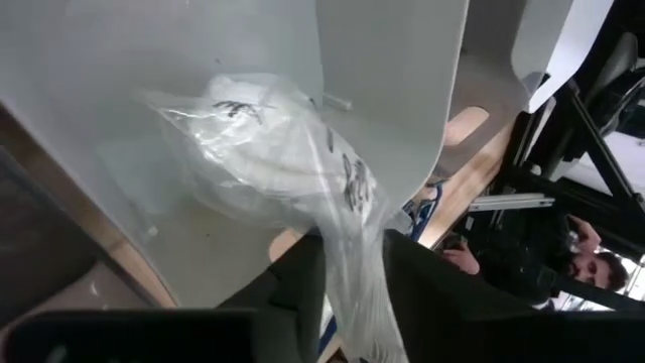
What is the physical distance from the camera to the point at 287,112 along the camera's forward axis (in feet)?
0.355

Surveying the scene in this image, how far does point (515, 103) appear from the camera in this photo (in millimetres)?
252

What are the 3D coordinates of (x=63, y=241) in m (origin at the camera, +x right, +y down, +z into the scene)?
(-0.111, 0.024, 0.137)

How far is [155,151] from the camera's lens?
0.481ft

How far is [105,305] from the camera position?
0.167 m

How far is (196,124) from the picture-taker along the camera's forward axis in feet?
0.313

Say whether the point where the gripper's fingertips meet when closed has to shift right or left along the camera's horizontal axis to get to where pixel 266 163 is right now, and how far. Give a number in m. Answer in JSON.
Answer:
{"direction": "left", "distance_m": 0.028}

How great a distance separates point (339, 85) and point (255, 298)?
0.151 meters

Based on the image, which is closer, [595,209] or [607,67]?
[595,209]

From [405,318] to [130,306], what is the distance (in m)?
0.162

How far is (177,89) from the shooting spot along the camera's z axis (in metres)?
0.141

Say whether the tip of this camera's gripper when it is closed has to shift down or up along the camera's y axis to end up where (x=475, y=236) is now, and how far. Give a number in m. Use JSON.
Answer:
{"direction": "down", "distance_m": 0.108}

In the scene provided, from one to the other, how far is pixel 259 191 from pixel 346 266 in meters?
0.036

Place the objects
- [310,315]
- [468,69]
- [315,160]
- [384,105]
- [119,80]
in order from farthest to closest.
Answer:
[468,69], [384,105], [119,80], [315,160], [310,315]

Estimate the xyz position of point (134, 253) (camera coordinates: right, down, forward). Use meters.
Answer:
(-0.097, 0.035, 0.165)

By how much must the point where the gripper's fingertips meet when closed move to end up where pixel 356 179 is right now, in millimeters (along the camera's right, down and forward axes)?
(0, -21, 0)

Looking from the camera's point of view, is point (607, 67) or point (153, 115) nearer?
point (153, 115)

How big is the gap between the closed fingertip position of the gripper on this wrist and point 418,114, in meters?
0.085

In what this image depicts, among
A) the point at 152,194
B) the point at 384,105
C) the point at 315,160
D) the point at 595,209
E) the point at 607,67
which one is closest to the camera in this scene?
the point at 315,160

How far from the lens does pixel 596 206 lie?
552mm

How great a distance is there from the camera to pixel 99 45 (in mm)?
115

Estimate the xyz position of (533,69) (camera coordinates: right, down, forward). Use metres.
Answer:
(0.157, -0.087, 0.243)

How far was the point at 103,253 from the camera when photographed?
152mm

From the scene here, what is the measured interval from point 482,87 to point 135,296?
282mm

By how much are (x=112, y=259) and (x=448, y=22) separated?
0.607 feet

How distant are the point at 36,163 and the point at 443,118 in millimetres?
168

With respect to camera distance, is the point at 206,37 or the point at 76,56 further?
the point at 206,37
